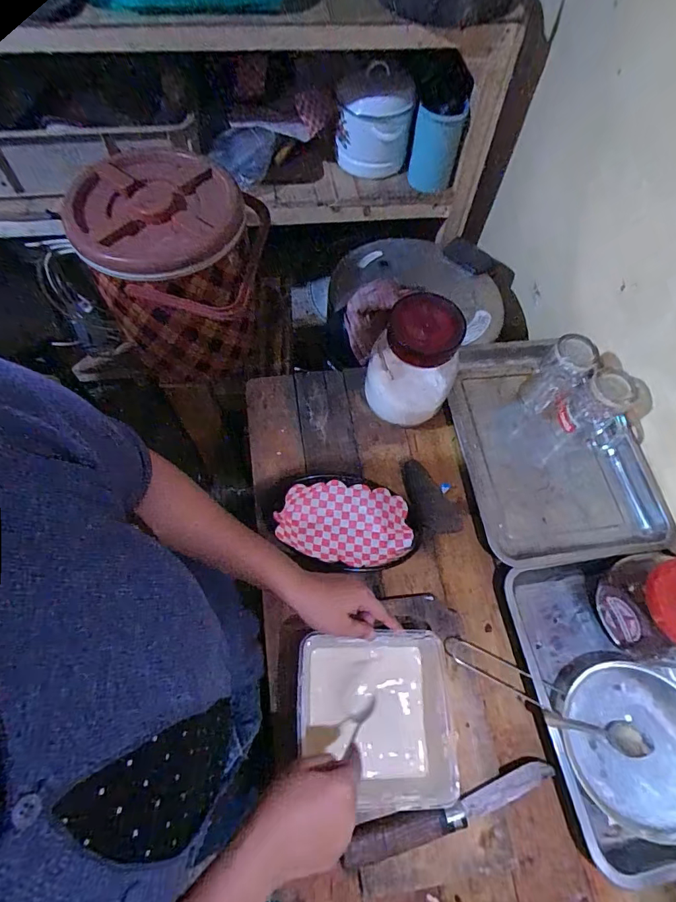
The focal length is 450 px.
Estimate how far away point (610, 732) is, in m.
0.535
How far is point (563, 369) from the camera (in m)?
0.693
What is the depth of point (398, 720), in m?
0.488
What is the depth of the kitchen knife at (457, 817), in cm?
51.2
